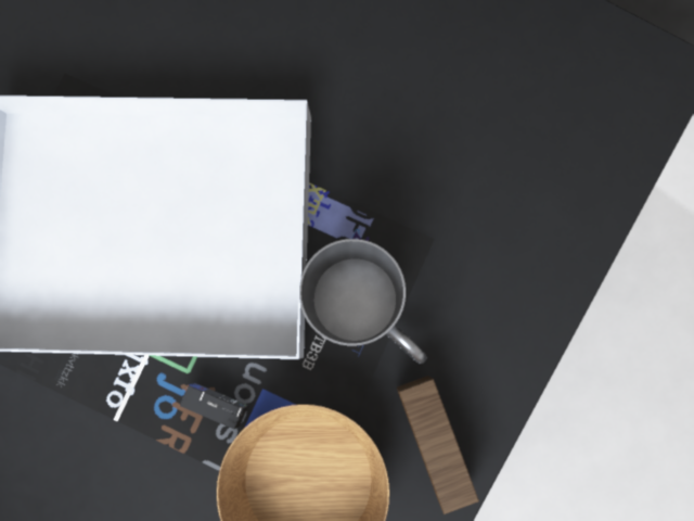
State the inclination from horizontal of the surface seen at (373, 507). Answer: 72 degrees.
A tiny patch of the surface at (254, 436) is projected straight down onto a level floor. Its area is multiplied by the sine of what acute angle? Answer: 19 degrees.
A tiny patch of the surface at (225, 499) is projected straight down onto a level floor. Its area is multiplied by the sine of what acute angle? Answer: 10 degrees.
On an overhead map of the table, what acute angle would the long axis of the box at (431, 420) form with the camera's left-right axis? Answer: 70 degrees.
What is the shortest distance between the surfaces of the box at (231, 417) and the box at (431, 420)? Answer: 5.5 in.
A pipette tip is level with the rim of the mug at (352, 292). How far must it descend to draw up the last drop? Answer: 4.4 in.
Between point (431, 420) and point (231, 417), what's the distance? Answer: 7.1 in.
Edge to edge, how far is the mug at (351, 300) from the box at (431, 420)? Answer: 0.6 in.
